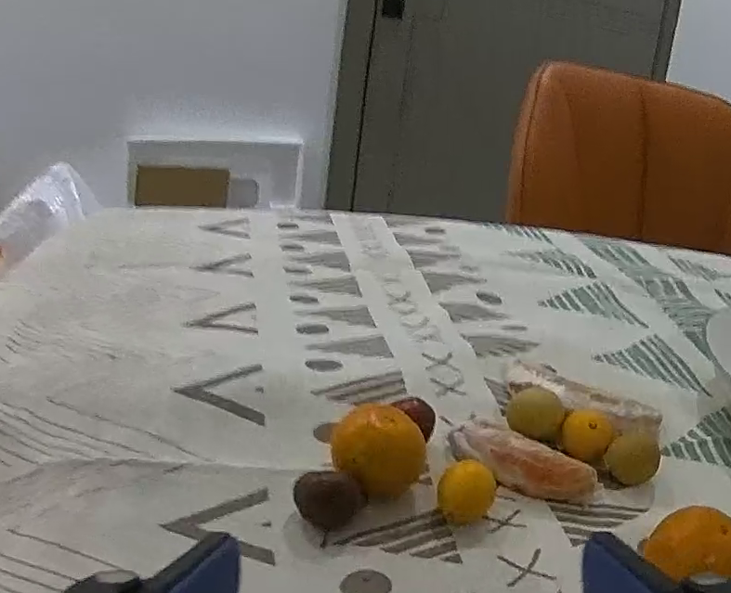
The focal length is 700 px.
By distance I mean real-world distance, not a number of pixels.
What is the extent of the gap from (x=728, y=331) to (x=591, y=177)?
0.50 meters

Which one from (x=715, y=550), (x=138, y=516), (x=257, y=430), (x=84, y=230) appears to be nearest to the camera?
(x=715, y=550)

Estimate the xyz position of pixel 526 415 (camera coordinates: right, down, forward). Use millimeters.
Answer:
(77, 57, 323)

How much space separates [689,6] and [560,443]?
5.851 ft

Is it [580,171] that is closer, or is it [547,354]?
[547,354]

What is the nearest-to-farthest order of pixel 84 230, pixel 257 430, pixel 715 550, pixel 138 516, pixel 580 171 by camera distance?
pixel 715 550 < pixel 138 516 < pixel 257 430 < pixel 84 230 < pixel 580 171

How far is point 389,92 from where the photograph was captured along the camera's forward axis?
1.75m

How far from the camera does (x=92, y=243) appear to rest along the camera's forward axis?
0.51 meters

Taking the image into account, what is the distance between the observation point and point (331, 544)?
250mm

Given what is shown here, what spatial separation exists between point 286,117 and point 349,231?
1.26 metres

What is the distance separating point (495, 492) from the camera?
0.894 ft

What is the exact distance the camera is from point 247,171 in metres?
1.77

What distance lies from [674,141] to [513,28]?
93.4cm

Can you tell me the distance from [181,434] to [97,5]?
64.42 inches

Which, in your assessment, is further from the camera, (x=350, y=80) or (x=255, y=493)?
(x=350, y=80)

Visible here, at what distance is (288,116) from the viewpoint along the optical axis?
5.743ft

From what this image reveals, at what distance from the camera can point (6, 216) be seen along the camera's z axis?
1.54 meters

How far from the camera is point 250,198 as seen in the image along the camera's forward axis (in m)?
1.80

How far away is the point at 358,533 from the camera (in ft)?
0.84

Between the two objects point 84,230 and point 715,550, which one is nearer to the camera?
point 715,550

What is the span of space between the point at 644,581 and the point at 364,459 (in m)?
0.17

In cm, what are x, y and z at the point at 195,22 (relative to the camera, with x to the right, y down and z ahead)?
(-43.5, -70.2, 162.7)

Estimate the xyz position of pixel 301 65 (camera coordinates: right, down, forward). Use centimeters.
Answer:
(-16.8, -59.4, 170.1)
